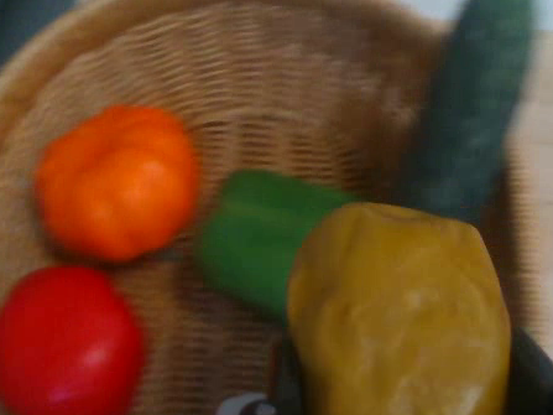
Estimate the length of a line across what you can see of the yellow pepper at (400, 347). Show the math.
Physical size ≈ 4.5 cm
Edge pixels: (296, 347), (510, 347)
Apparent size = 510 - 296 = 214 px
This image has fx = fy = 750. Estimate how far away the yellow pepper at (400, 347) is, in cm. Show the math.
Depth = focal length · physical size / apparent size = 750 · 4.5 / 214 = 15.8 cm
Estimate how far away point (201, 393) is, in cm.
36.7
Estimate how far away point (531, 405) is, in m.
0.152
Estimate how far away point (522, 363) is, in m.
0.158
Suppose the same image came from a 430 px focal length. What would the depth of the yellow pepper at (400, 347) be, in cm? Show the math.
Depth = focal length · physical size / apparent size = 430 · 4.5 / 214 = 9.0 cm
